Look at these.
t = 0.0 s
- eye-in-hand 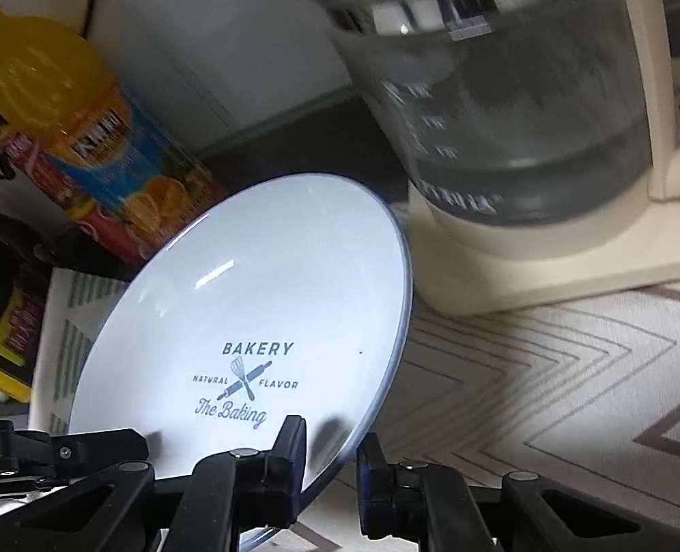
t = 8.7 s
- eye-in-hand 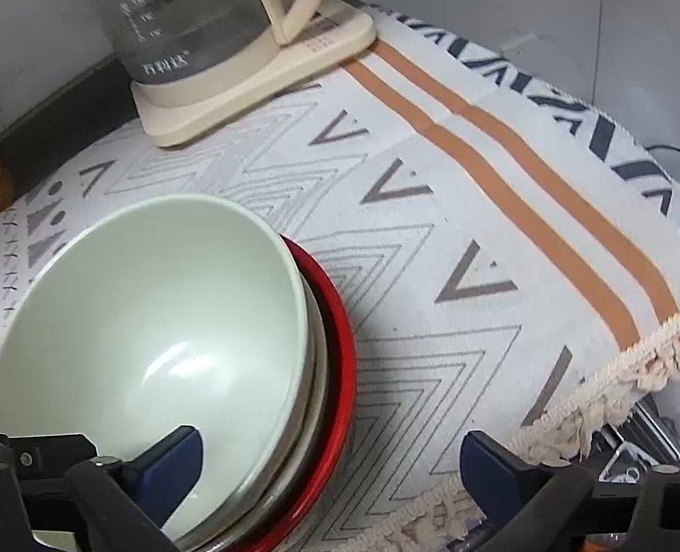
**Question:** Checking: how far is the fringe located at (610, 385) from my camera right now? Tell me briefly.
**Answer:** Close to 23.6 centimeters.

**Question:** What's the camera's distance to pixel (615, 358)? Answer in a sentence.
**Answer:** It's about 23.7 centimeters away.

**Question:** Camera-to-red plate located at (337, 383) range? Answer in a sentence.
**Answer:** It's roughly 16.4 centimeters from the lens.

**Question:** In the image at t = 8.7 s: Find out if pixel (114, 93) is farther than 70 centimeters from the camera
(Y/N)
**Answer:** N

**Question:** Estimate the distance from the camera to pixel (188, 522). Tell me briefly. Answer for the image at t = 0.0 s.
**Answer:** Roughly 6.8 centimeters from the viewpoint.

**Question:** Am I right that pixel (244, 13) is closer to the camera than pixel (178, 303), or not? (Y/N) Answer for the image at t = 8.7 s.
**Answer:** N

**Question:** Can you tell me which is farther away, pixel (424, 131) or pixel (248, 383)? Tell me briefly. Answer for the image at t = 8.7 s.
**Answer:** Looks like pixel (424, 131).

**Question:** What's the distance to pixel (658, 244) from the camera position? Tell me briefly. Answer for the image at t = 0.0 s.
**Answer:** Around 21.4 centimeters.

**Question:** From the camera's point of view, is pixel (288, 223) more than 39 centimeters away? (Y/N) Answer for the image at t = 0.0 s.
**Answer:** N

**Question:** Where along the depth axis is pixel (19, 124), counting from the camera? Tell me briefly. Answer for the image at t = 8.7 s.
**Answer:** About 47.7 centimeters from the camera.

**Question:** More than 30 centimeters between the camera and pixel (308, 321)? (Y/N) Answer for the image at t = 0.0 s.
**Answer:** N

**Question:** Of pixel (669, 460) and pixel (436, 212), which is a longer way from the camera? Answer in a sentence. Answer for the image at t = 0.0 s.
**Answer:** Pixel (436, 212) is further.

